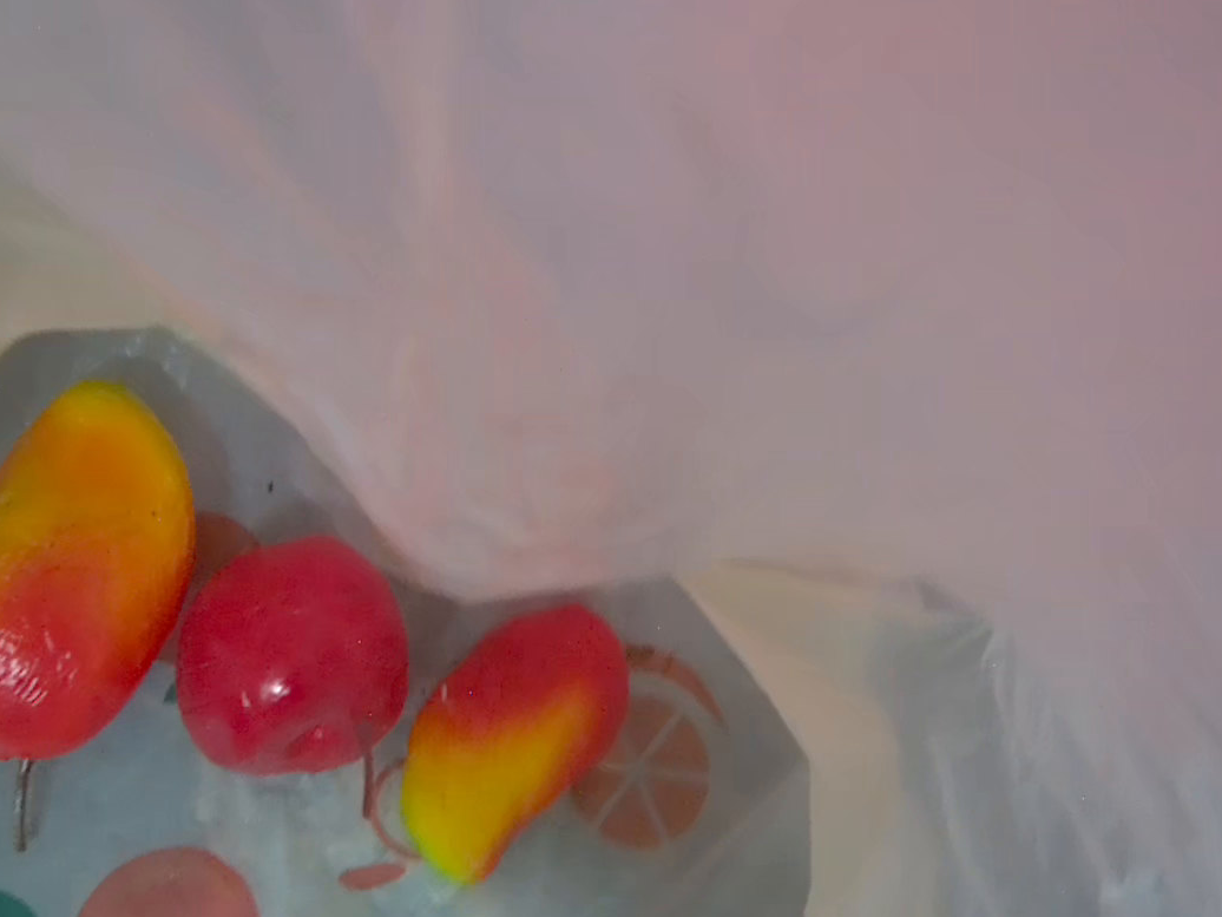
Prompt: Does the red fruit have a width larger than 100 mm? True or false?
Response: False.

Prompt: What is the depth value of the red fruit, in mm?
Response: 200 mm.

